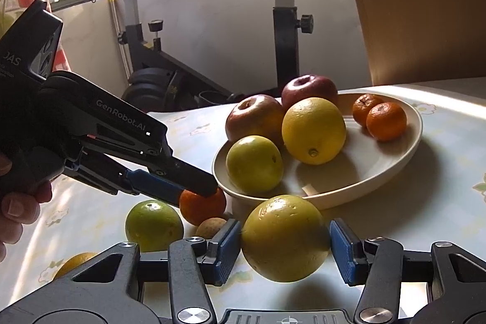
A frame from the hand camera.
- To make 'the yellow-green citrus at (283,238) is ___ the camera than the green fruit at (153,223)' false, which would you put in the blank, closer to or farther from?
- Farther from
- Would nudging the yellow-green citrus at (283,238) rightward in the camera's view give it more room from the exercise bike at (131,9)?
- Yes
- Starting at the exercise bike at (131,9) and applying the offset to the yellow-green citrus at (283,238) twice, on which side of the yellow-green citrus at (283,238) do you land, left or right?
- Right
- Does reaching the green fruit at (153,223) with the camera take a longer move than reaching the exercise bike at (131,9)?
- No
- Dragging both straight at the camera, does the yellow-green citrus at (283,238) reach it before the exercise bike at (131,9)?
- Yes
